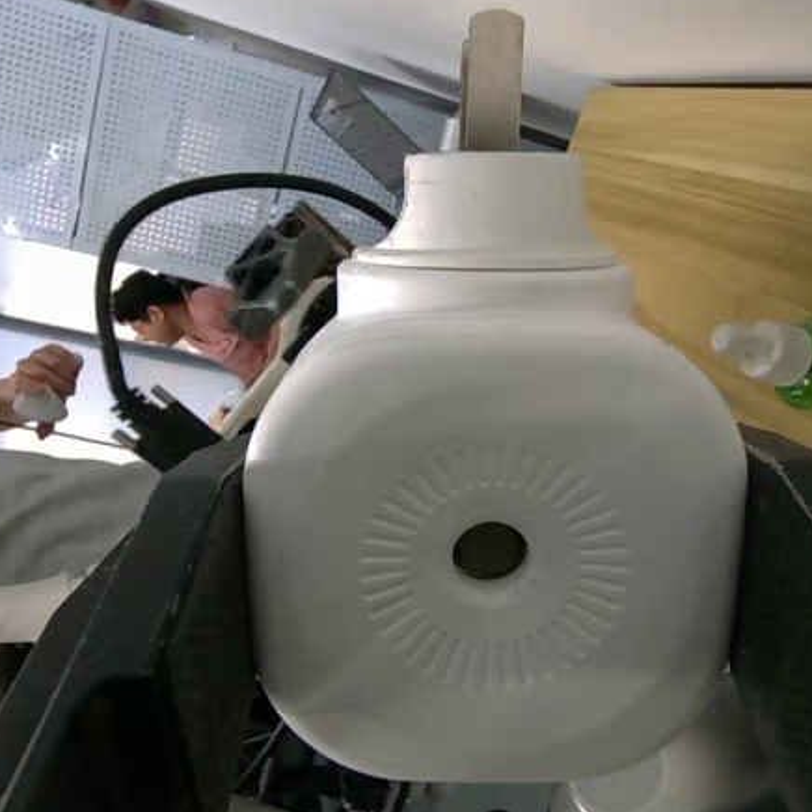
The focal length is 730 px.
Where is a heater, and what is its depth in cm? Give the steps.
Position in the image: (496, 539)
Opposite edges: (494, 153), (494, 781)
Apparent span = 781 − 153 = 628 px
True span ≈ 7.2 cm
Distance from the camera = focal length × true span / apparent span = 730 × 7.2 / 628 = 8.4 cm
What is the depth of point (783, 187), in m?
0.398
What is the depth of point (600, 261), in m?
0.083
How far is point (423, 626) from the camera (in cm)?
8.2
